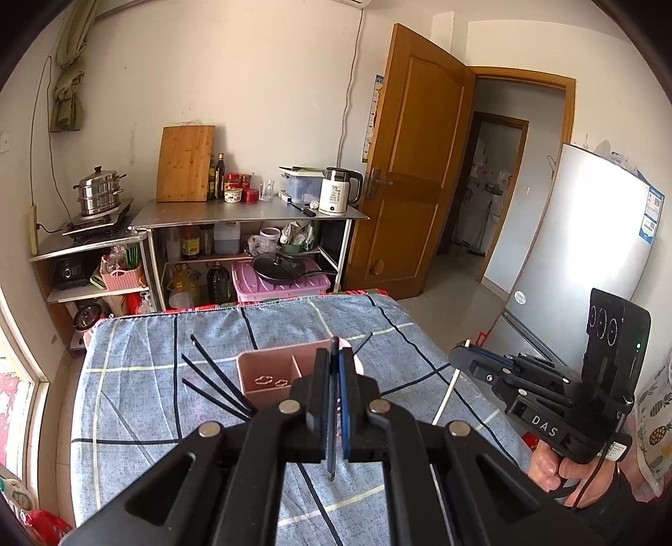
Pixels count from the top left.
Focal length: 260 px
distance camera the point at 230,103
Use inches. around 43.4 inches
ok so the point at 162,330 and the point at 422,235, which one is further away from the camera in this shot the point at 422,235
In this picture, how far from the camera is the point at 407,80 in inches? around 42.6 inches
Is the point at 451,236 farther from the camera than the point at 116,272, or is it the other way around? the point at 451,236
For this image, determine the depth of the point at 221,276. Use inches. around 59.6 inches
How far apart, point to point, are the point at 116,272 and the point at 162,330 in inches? around 30.8 inches
